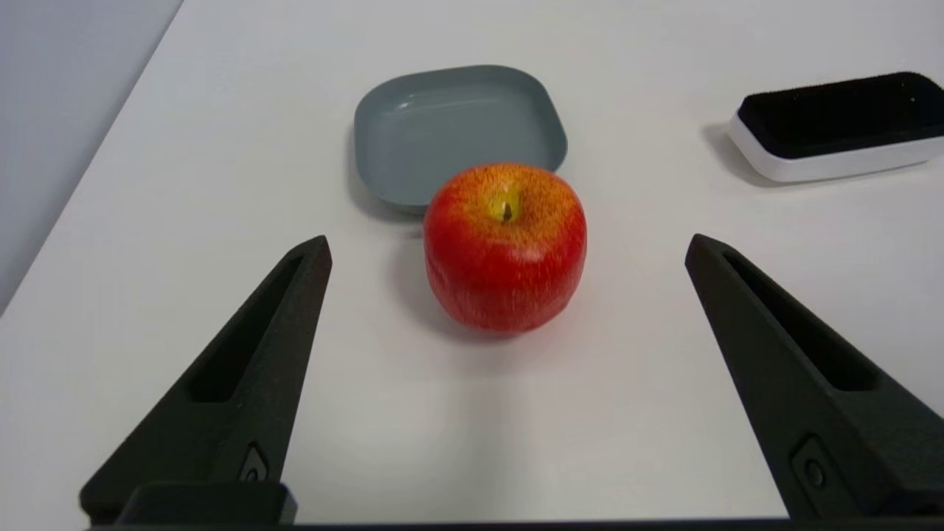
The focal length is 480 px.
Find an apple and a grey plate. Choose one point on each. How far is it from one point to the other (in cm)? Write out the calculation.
Apple: at (503, 222), depth ~ 20.4 cm
Grey plate: at (444, 120), depth ~ 34.9 cm
Offset in the image plane ~ 9.7 cm
Depth offset = 34.9 - 20.4 = 14.5 cm
Straight-line distance = sqrt(offset in the image plane**2 + depth offset**2) = sqrt(9.7**2 + 14.5**2) = 17.4 cm
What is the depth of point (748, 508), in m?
0.197
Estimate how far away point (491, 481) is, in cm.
20.8
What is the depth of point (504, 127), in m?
0.341
